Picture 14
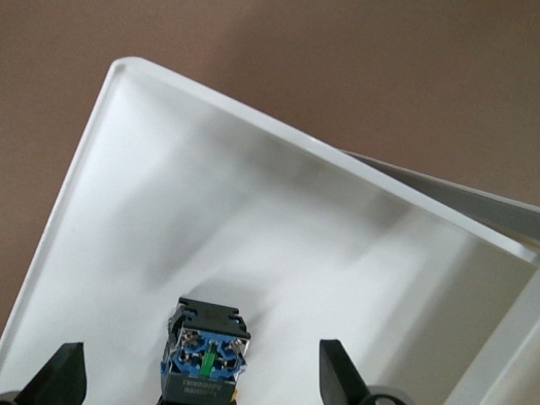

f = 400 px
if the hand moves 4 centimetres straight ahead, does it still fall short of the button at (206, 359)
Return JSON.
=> {"value": false}
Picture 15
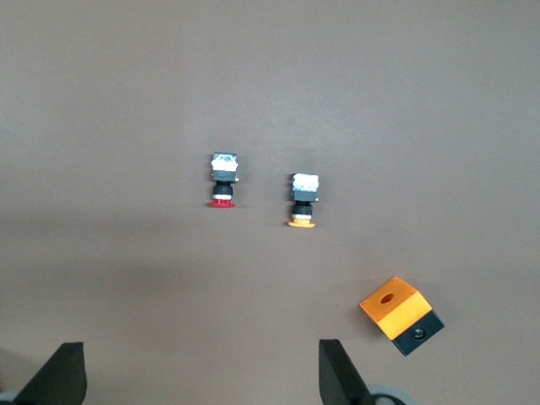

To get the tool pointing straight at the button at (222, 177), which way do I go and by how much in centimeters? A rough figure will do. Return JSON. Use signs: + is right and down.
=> {"right_cm": 1, "down_cm": -5}
